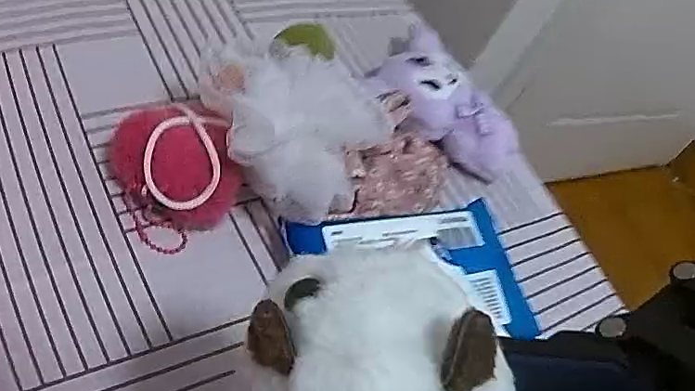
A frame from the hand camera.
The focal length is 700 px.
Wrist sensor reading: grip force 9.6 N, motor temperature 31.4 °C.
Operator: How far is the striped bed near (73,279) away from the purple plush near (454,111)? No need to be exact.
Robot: 23cm.
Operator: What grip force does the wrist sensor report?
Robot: The reported grip force is 9.6 N.
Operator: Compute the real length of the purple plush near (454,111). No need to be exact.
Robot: 10cm.
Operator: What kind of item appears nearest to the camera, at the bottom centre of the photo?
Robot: A white furry item with brown patches
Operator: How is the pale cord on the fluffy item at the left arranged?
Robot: Curved into a loop
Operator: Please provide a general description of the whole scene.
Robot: Several soft items lie on a striped surface, including a fluffy red item, a bunched white gauzy material and a purple plush toy. A blue item with white labels lies near them, partly hidden by a white furry item in the foreground. A white panel and a brown floor are visible at the right.
